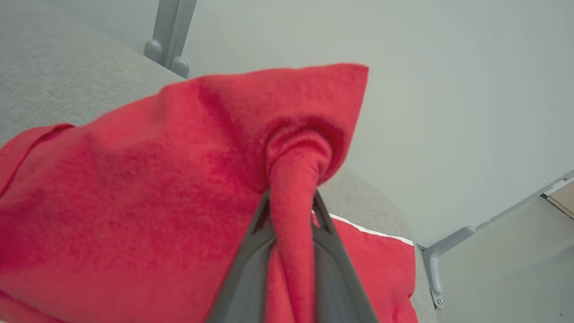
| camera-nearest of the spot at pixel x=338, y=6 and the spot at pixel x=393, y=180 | the spot at pixel x=338, y=6 |
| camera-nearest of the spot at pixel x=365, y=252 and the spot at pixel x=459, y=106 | the spot at pixel x=365, y=252 |
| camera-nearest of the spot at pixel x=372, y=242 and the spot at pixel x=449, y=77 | the spot at pixel x=372, y=242 |
